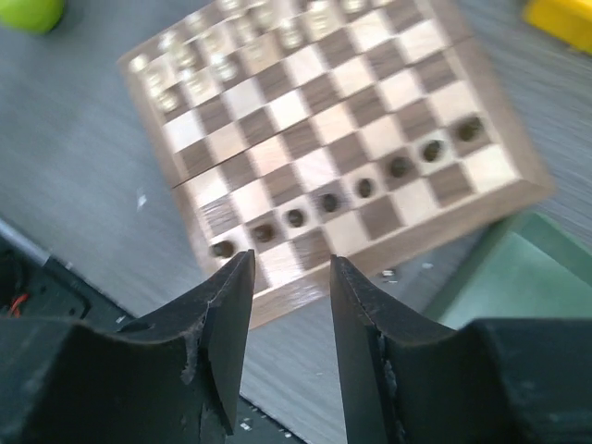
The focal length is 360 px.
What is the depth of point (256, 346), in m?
0.331
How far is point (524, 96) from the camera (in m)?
0.304
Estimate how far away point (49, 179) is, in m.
0.378
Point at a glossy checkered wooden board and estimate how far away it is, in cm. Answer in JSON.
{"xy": [315, 117], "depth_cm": 30.7}
